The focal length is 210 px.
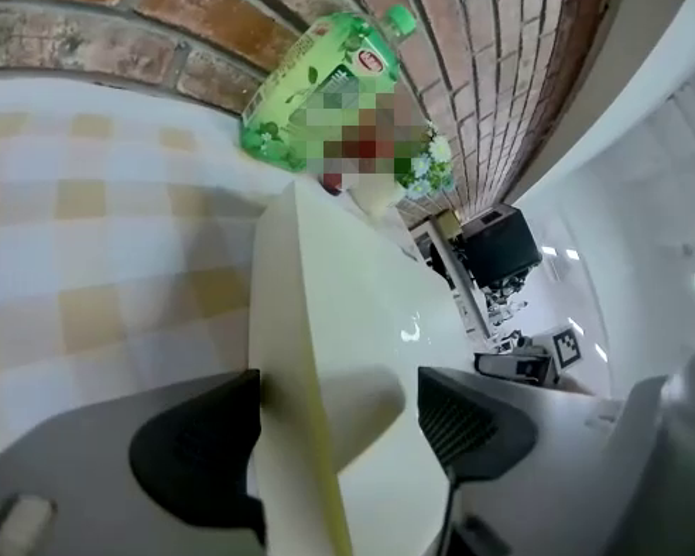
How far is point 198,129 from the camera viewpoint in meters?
0.152

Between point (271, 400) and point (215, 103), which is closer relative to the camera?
point (271, 400)

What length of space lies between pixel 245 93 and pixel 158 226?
184mm

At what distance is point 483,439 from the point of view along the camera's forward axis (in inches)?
1.82

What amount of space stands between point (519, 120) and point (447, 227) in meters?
0.805

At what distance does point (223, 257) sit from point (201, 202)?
4.9cm

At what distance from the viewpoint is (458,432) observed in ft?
0.191

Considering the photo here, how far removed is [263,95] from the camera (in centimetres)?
15.4

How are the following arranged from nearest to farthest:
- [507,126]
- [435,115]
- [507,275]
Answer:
[435,115], [507,126], [507,275]

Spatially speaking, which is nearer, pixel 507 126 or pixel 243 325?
pixel 243 325

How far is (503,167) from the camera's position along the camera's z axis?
883 millimetres

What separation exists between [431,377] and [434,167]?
0.957 feet

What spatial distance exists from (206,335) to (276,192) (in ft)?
0.503

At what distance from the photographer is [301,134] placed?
18.9 cm

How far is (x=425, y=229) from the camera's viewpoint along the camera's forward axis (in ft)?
4.015

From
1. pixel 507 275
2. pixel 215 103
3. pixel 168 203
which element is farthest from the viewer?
pixel 507 275

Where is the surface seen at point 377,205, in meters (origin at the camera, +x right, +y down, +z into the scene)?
(0.053, -0.127, 0.354)

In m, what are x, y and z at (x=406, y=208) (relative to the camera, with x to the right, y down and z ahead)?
(0.250, -0.298, 0.860)

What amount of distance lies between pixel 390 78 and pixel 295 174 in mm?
151

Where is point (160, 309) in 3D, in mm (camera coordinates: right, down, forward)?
(-100, 18, 93)

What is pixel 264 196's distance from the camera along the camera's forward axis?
0.187m

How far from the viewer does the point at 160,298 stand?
0.310 ft

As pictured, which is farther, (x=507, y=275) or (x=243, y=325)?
(x=507, y=275)
